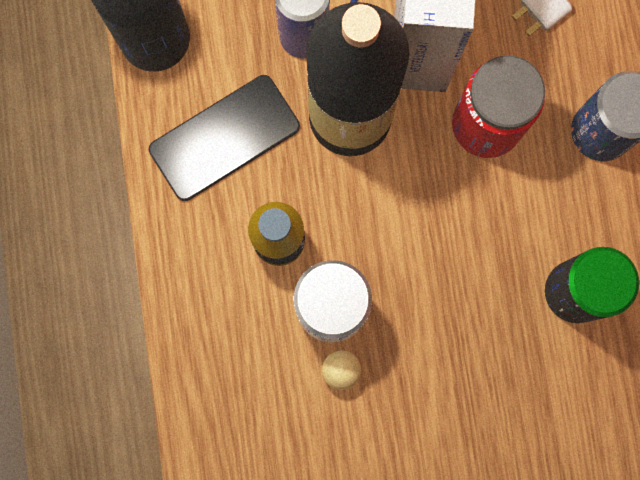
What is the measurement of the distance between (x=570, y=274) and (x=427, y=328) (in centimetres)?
17.7

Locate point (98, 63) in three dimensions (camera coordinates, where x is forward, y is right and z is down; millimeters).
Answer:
(1865, -365, -291)

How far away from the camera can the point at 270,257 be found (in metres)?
1.103

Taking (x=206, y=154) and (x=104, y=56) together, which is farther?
(x=104, y=56)

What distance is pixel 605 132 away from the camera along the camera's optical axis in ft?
3.573

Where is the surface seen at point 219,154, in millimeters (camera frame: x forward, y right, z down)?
(1183, -105, -89)

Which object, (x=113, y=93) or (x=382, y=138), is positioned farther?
(x=113, y=93)

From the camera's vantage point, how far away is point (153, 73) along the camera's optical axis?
47.35 inches

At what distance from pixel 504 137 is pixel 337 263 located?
201 mm

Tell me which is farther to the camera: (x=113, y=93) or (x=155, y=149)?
(x=113, y=93)

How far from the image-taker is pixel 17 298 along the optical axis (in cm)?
181.7

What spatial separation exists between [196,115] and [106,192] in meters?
0.687

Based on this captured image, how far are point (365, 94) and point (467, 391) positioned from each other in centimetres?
36.5

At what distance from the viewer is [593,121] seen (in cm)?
110.1

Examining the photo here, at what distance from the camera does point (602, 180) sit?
118.9 cm

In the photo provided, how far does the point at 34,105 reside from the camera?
73.08 inches

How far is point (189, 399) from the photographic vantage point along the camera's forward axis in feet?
3.806
